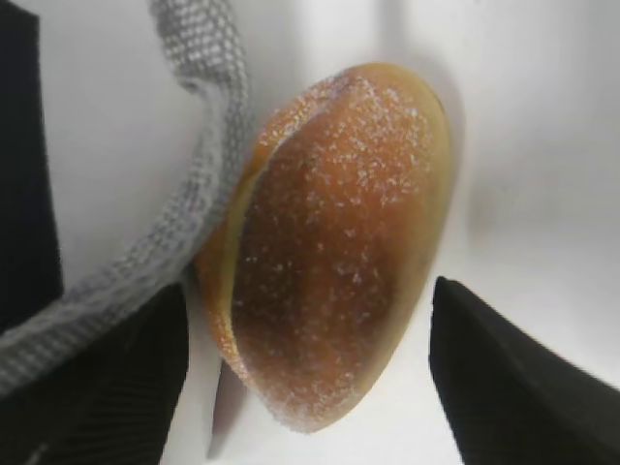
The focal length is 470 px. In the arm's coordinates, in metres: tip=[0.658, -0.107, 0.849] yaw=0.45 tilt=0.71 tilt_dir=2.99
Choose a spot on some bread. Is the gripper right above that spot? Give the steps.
Bread: pixel (329, 242)
Going straight down, the gripper lands at: (307, 314)
Offset right in the picture ≈ 0.010 m
Offset up in the picture ≈ 0.019 m
Picture right, in the arm's axes = (cos(yaw), sin(yaw)) = (cos(0.45), sin(0.45)) = (0.900, 0.435)
Picture up, in the arm's axes = (-sin(yaw), cos(yaw)) = (-0.435, 0.900)
Move = offset right × picture right + offset up × picture up = 0.010 × (0.900, 0.435) + 0.019 × (-0.435, 0.900) = (0.001, 0.021) m
Target = tip + move = (0.658, -0.107) + (0.001, 0.021) = (0.659, -0.086) m
Length of the move = √(0.001² + 0.021²) = 0.021 m
Lined up (within 0.02 m)? 0.021 ≥ 0.02, so no
